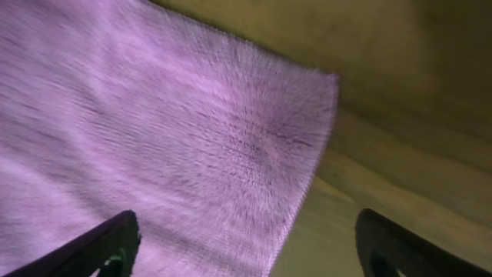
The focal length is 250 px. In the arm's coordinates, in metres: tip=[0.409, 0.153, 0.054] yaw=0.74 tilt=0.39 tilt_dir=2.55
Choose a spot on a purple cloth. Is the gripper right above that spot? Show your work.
Purple cloth: pixel (166, 123)
Going straight down, the gripper lands at: (253, 188)
Gap right in the image ≈ -0.056 m
Gap up in the image ≈ 0.041 m
Image right, in the arm's axes = (cos(yaw), sin(yaw)) = (cos(0.74), sin(0.74)) = (0.738, 0.674)
Image up, in the arm's axes = (-sin(yaw), cos(yaw)) = (-0.674, 0.738)
Move = gap right · image right + gap up · image up = -0.056 · (0.738, 0.674) + 0.041 · (-0.674, 0.738) = (-0.069, -0.007) m
New position = tip + move = (0.409, 0.153) + (-0.069, -0.007) = (0.340, 0.146) m
Distance to move = √((-0.069)² + (-0.007)²) = 0.069 m
Lined up (within 0.02 m)? 0.069 ≥ 0.02, so no
